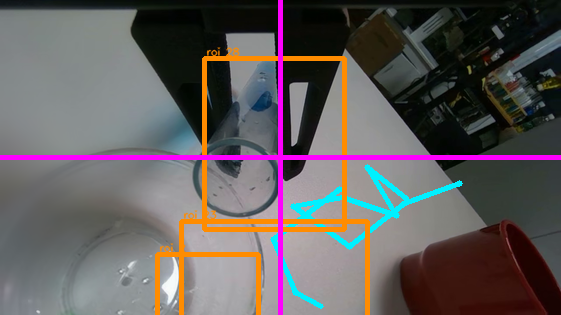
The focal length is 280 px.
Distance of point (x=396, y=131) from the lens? 0.420 m.
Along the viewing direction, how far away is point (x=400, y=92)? 2.598 m.
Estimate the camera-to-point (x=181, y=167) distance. 0.167 m.
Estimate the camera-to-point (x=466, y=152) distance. 1.629 m.
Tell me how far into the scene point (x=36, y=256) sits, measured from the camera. 0.110 m.
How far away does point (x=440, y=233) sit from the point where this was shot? 0.351 m.
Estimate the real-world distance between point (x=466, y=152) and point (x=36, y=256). 1.915 m.
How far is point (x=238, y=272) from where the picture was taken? 0.160 m.
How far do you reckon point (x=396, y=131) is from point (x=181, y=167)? 0.345 m.
